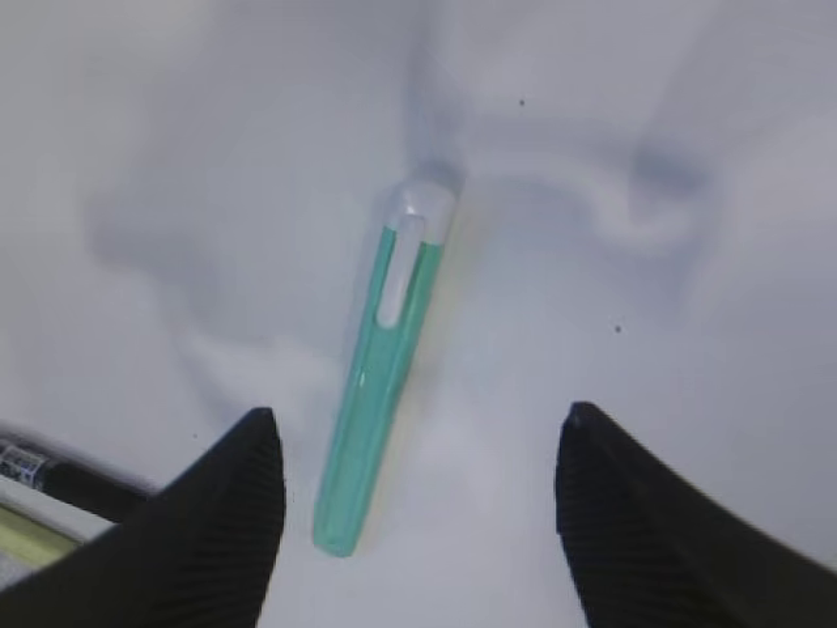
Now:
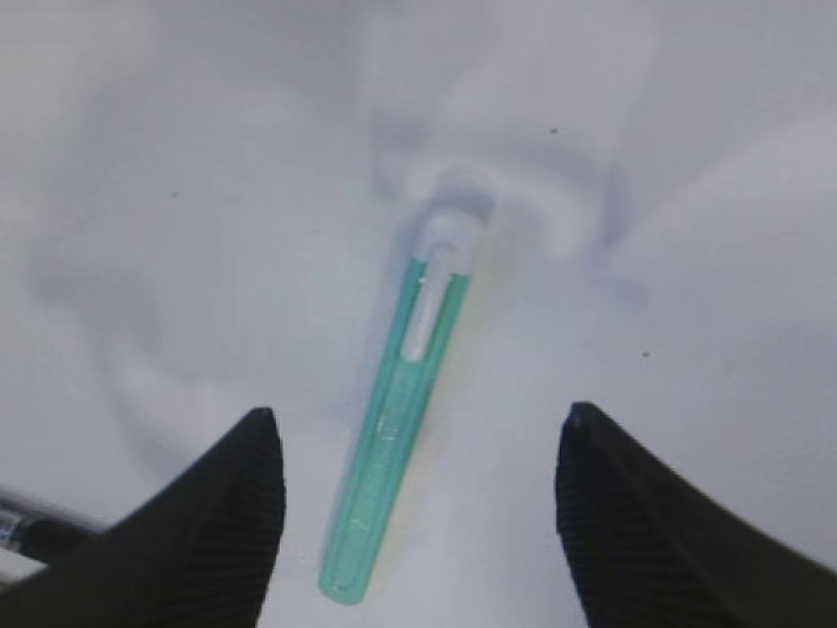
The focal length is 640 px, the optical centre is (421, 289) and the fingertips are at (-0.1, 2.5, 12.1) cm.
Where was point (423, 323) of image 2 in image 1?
[397, 291]
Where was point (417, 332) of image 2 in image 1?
[392, 299]
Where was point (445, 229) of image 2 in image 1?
[412, 201]
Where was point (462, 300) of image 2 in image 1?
[436, 267]
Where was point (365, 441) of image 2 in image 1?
[349, 403]
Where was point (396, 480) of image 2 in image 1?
[379, 440]
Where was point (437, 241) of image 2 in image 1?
[407, 212]
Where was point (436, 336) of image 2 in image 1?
[410, 303]
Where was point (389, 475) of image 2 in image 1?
[372, 435]
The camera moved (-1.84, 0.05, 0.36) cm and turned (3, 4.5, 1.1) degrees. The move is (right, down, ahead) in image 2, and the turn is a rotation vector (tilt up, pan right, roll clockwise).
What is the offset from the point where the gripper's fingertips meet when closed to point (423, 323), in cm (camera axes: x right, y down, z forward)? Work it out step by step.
In image 1: (397, 291)
Lens distortion: small
Corrected for the turn = (397, 291) rotated by (-3, -4.5, -1.1) degrees = (347, 326)
Disparity in x = 347 - 423 = -76 px
Pixels from centre = 347 - 421 = -74 px
Depth = (focal length × move right - pixels from centre × move ahead) / disparity = (640 × (-1.84) - (-74) × 0.36) / (-76) = (-1177.6 - (-26.64)) / (-76) = -1150.96 / (-76) = 15.1 cm
Right of the camera = (x - centre x) × depth / focal length = (423 - 421) × 15.1 / 640 = 0.0 cm
Down from the camera = (y - centre y) × depth / focal length = (323 - 289) × 15.1 / 640 = 0.8 cm
Offset = (right, down, depth) - fingertips = (0.0, 0.8, 15.1) - (-0.1, 2.5, 12.1) = (0.1, -1.7, 3.0) cm
Between the fingers? no
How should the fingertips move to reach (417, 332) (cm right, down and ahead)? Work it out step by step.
In image 1: (392, 299)
Lens distortion: small
Corrected for the turn = (392, 299) rotated by (-3, -4.5, -1.1) degrees = (342, 334)
Disparity in x = 342 - 417 = -75 px
Pixels from centre = 342 - 421 = -79 px
Depth = (focal length × move right - pixels from centre × move ahead) / disparity = (640 × (-1.84) - (-79) × 0.36) / (-75) = (-1177.6 - (-28.44)) / (-75) = -1149.16 / (-75) = 15.3 cm
Right of the camera = (x - centre x) × depth / focal length = (417 - 421) × 15.3 / 640 = -0.1 cm
Down from the camera = (y - centre y) × depth / focal length = (332 - 289) × 15.3 / 640 = 1.0 cm
Offset = (right, down, depth) - fingertips = (-0.1, 1.0, 15.3) - (-0.1, 2.5, 12.1) = (0.0, -1.5, 3.2) cm
Between the fingers? no
